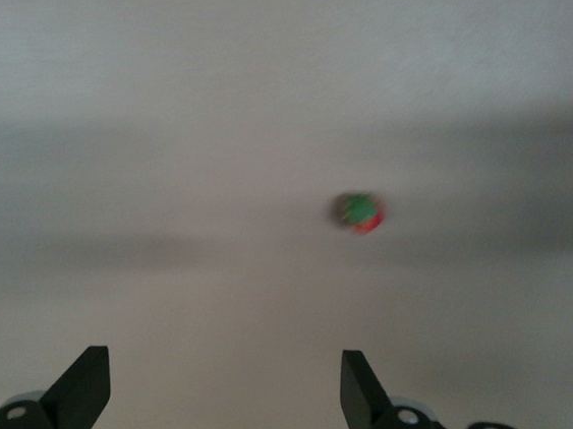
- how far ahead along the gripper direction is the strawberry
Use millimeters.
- About 159 mm
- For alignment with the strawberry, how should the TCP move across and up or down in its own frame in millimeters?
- 98 mm to the right / 57 mm up
